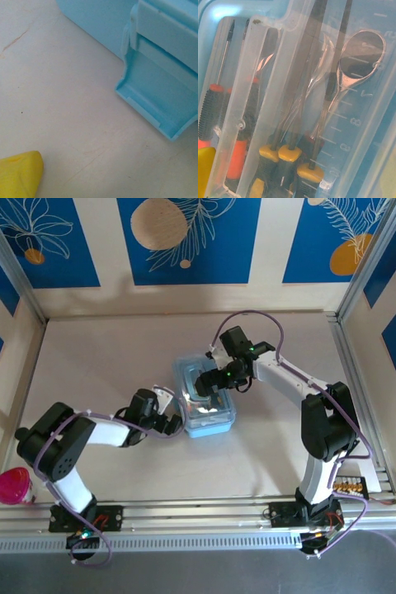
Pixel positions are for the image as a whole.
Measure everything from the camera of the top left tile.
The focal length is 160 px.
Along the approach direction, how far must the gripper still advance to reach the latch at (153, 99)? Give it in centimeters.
Around 1.7 centimeters forward.
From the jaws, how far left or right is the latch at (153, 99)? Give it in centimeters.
Looks like 1.7 centimeters right.
